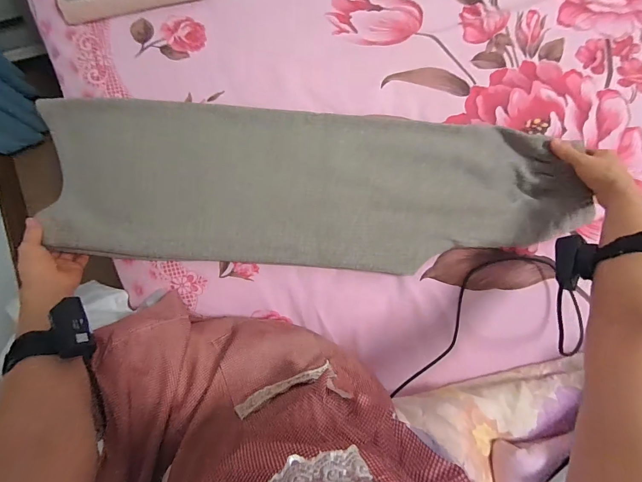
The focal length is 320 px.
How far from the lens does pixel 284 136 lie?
1.870ft

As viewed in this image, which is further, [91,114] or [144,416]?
[91,114]

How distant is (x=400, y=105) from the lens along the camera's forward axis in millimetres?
602

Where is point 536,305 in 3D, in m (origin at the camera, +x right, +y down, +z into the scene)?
(0.381, 0.114, 0.567)

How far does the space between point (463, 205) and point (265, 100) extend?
1.321 feet

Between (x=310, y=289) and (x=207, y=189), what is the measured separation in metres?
0.248

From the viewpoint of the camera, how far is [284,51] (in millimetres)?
607

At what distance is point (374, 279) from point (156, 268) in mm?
371

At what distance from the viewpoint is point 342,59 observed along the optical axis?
61.3cm

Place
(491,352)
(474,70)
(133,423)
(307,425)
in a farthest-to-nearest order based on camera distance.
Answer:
(474,70) → (491,352) → (133,423) → (307,425)

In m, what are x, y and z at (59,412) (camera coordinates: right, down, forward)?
(-0.253, 0.165, 0.309)

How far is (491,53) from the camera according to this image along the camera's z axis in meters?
0.623

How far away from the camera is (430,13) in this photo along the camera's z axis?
0.626 metres

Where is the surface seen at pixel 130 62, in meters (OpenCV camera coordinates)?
(-0.335, -0.313, 0.563)

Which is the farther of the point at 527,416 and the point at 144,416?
the point at 527,416

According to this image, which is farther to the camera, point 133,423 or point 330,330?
point 330,330

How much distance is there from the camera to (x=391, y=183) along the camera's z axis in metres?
0.566

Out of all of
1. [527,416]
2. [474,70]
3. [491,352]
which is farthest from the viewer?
[474,70]

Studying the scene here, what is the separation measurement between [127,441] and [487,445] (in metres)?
0.482

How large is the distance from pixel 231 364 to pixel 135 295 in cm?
24.0

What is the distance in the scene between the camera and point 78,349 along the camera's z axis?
1.186 ft

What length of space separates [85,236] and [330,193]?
0.401 meters

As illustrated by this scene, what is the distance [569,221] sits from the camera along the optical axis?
55.1 cm
